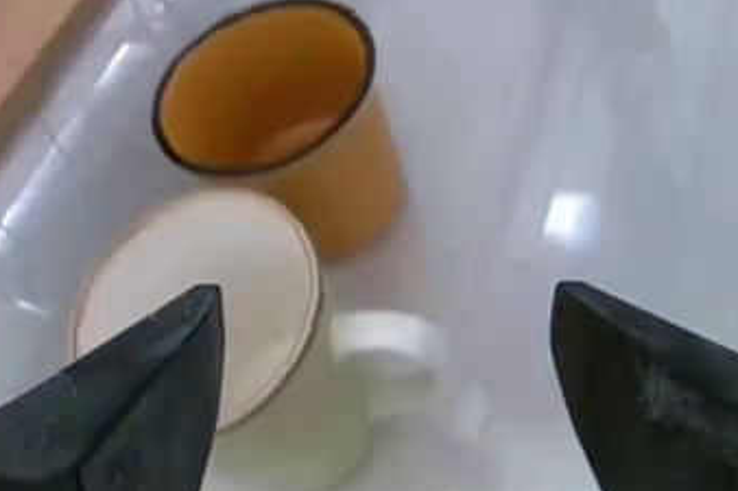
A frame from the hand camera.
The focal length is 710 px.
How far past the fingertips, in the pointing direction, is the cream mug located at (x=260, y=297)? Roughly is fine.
12 cm
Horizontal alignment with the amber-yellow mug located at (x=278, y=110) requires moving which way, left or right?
left
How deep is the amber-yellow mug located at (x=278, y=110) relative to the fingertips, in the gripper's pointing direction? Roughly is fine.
31 cm
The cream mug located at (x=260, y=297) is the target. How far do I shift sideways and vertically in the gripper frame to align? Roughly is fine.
3 cm to the left; 6 cm down
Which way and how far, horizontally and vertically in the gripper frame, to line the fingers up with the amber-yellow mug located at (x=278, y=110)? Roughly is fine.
4 cm to the left; 3 cm down
